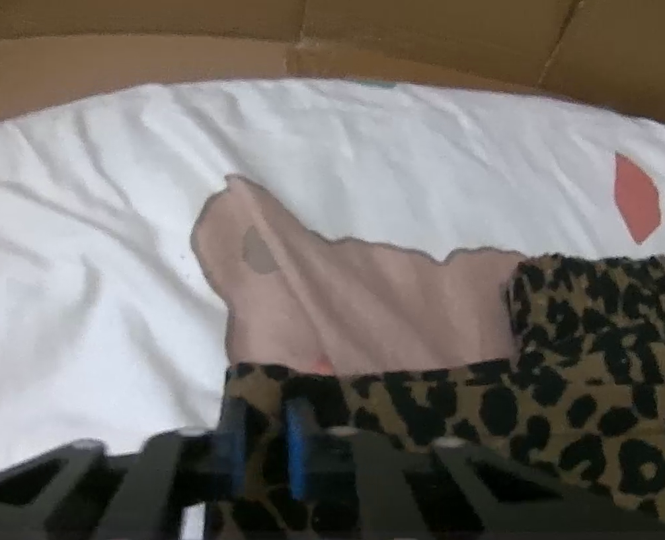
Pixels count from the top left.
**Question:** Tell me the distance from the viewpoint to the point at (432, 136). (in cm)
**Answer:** 28.8 cm.

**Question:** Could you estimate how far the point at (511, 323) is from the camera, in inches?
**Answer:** 8.5 in.

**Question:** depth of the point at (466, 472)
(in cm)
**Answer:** 7.9 cm.

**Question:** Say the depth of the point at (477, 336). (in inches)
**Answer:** 8.4 in.

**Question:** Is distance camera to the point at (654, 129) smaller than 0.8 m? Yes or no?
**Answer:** Yes.

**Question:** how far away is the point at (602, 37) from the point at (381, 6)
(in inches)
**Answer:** 7.4 in.

